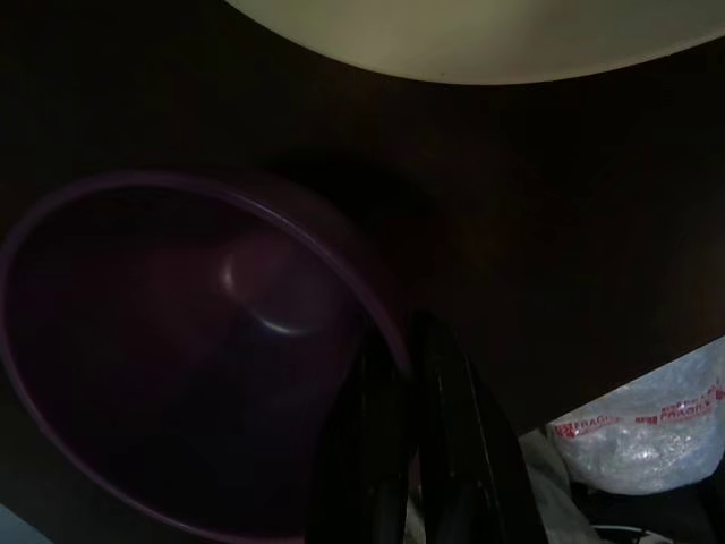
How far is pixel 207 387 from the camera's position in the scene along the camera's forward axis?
15.0cm

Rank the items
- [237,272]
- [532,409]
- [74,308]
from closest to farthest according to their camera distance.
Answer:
[74,308] < [237,272] < [532,409]

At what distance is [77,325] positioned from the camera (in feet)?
0.39

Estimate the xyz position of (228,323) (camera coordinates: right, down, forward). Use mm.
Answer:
(-47, 17, 157)

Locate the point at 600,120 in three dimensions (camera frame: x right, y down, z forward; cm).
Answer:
(6.7, -4.4, 13.4)

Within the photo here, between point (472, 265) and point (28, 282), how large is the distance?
0.13 metres

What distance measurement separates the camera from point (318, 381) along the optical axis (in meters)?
0.16

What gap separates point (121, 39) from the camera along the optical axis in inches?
5.99

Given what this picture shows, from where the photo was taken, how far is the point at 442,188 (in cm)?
16.0

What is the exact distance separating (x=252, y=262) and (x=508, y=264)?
0.296ft

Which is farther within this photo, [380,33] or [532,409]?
[532,409]

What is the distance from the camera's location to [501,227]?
162mm

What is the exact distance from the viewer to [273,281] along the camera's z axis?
0.16m

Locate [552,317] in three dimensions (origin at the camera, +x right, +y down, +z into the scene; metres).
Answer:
(0.070, 0.017, 0.176)

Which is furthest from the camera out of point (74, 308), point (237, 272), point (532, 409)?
point (532, 409)

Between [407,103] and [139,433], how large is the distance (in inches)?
4.88

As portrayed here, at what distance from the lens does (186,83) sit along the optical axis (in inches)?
6.18

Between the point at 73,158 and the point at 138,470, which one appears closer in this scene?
the point at 138,470

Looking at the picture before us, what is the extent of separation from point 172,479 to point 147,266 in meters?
0.06

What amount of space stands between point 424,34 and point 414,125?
3.0 cm

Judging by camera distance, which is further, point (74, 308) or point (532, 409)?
point (532, 409)

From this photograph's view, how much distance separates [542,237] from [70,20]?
0.569 ft

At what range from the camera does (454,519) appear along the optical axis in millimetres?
64
